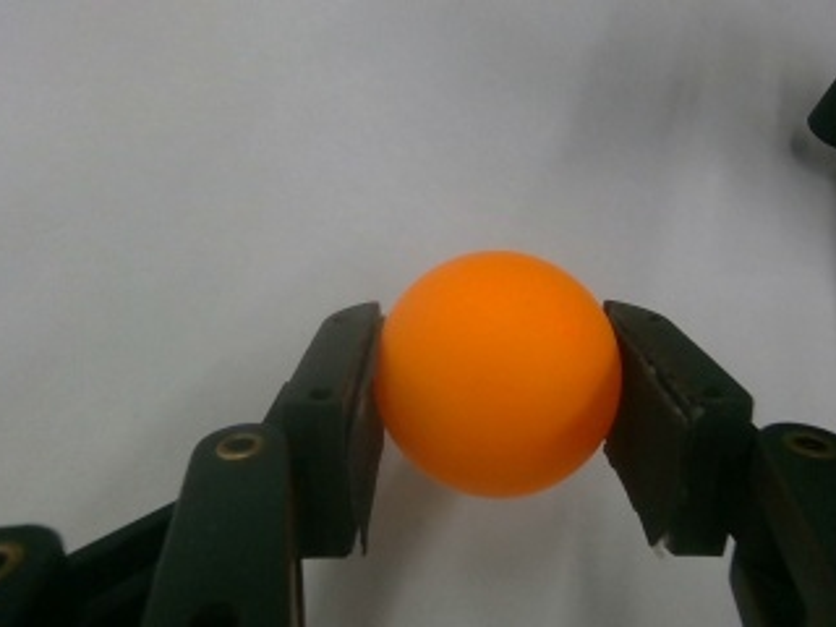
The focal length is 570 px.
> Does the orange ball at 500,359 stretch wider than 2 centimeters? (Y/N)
Y.
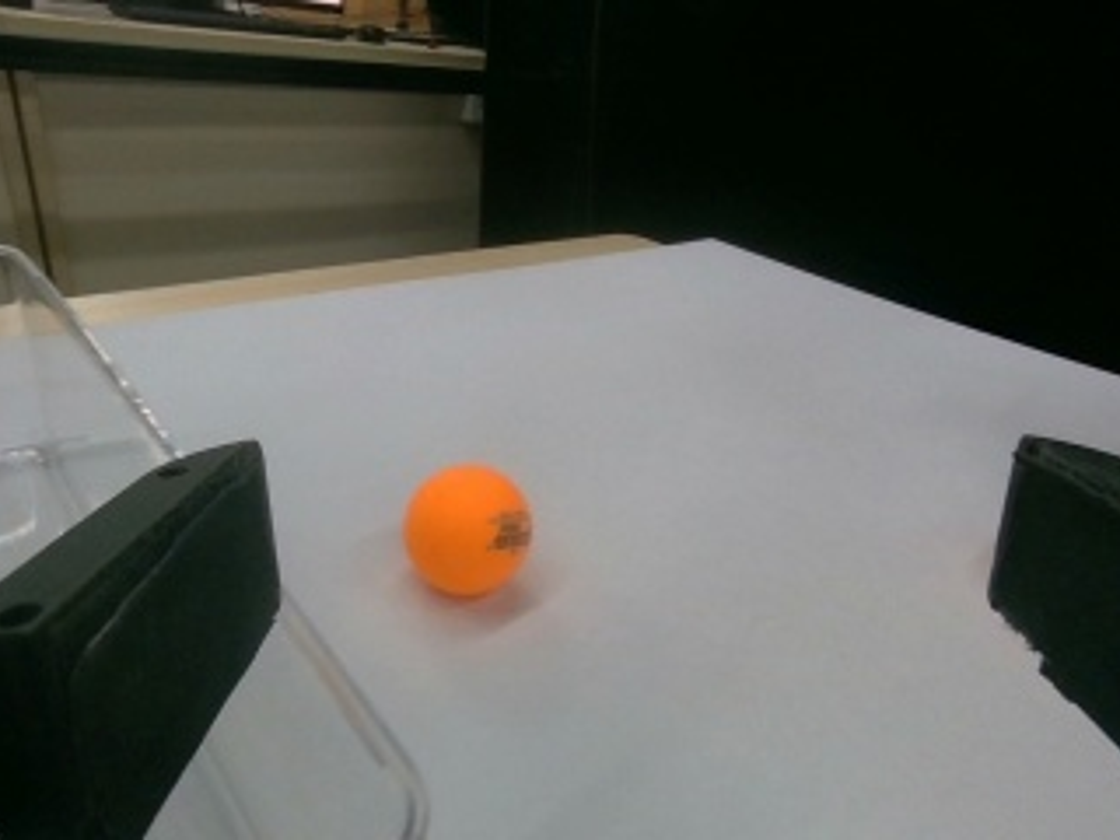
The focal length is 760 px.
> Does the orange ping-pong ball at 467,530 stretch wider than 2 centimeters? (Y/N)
Y.
